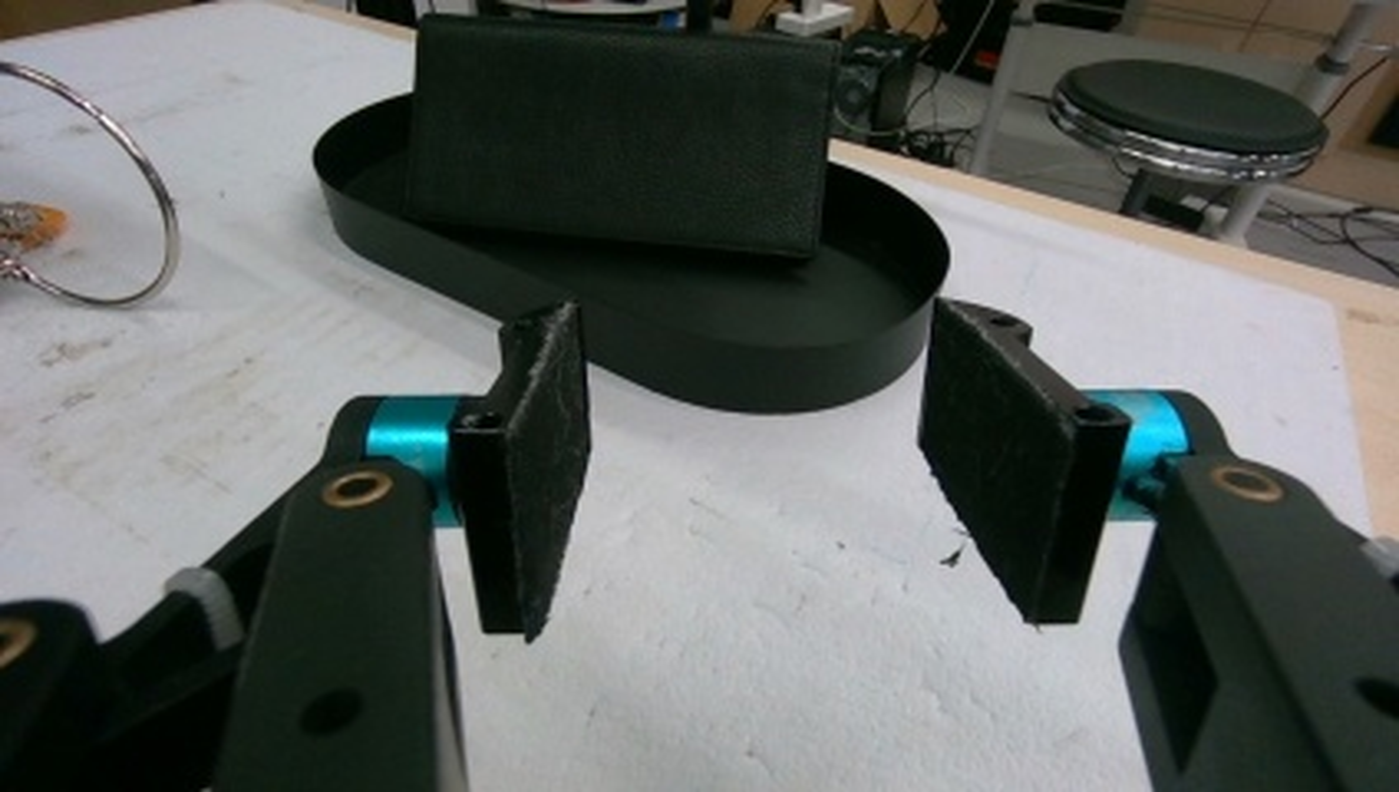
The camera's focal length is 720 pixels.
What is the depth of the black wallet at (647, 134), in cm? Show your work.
Physical size: about 18.2 cm
Opposite edges: (414, 113), (825, 150)
Apparent size = sqrt((825 - 414)^2 + (150 - 113)^2) = 413 px
Distance from the camera = focal length * physical size / apparent size = 720 * 18.2 / 413 = 31.7 cm
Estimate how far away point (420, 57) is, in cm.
31.6
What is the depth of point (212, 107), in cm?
43.0
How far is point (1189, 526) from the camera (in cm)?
6.7
